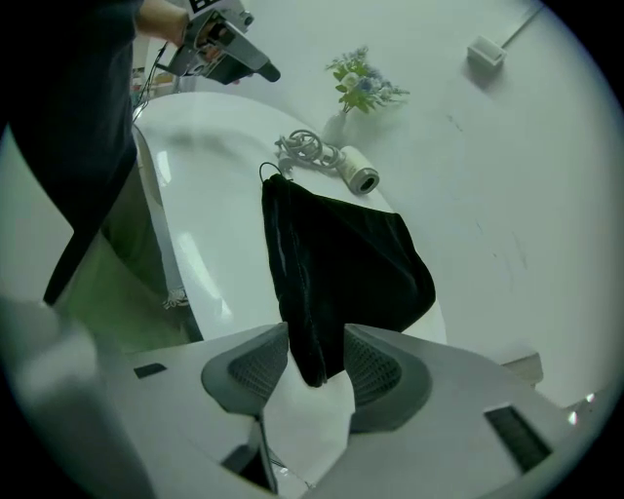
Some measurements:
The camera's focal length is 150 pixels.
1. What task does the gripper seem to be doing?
handling a black drawstring bag
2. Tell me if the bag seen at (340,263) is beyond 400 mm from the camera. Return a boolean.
False
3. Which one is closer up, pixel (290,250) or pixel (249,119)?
Pixel (290,250)
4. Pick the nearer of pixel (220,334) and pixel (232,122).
Pixel (220,334)
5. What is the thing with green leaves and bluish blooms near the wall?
a bunch of flowers
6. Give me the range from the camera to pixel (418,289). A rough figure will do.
243 mm
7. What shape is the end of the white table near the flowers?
The end of the table is rounded.
